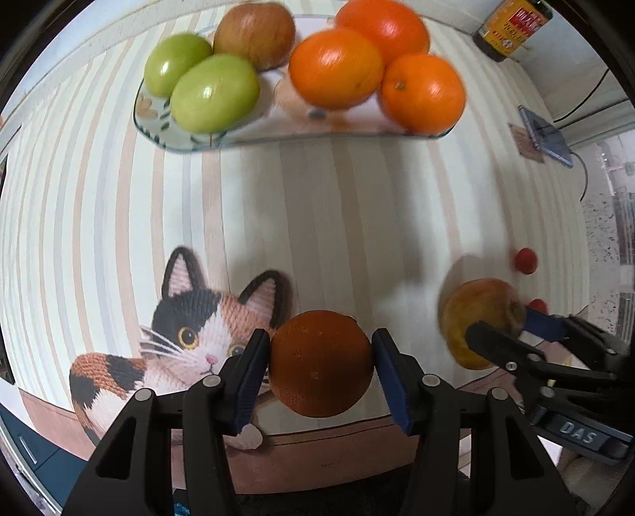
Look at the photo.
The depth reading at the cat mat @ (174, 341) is 15 cm.
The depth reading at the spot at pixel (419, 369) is 8 cm.
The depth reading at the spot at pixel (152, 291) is 14 cm.
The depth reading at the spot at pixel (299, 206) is 16 cm.
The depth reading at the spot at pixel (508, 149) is 19 cm.
